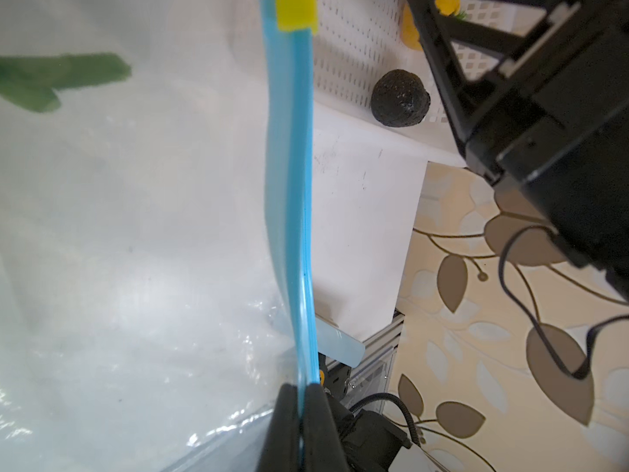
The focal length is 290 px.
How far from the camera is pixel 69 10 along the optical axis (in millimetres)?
152

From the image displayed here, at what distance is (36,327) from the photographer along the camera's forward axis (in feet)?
0.581

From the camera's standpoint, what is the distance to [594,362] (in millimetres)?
478

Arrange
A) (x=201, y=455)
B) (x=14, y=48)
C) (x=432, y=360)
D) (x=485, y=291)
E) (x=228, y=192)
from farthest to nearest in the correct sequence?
(x=432, y=360) > (x=485, y=291) > (x=201, y=455) > (x=228, y=192) > (x=14, y=48)

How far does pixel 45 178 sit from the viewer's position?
162 mm

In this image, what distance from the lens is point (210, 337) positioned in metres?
0.282

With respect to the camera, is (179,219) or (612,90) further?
(179,219)

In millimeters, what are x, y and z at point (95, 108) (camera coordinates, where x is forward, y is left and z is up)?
(170, 134, 73)

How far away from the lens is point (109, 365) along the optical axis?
0.217 meters

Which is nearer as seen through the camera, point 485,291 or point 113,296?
point 113,296

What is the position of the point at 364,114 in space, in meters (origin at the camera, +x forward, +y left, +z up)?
(0.363, -0.061, 0.141)

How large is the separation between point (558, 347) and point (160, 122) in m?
0.650

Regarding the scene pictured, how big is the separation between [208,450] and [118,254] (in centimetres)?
24.7

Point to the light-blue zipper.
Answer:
(289, 155)

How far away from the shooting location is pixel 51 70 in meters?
0.153

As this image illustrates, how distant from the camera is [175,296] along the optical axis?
0.797 ft

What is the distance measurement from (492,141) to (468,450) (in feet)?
2.318

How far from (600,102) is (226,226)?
0.241 m
